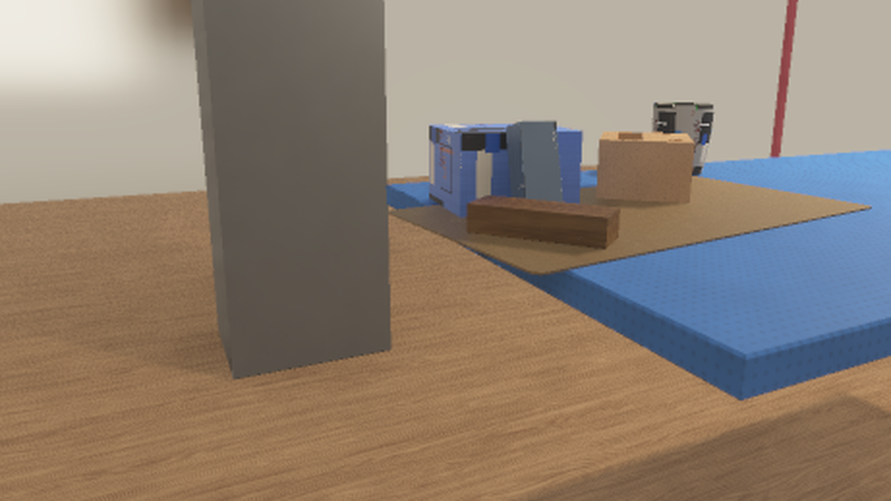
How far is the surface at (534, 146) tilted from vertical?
~15 degrees.
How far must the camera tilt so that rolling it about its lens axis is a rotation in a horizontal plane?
~74 degrees.
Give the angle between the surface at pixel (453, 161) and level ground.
~90 degrees.
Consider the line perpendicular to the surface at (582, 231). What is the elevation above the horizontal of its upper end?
~0 degrees.
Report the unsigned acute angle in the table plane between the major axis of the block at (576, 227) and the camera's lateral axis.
~27 degrees.
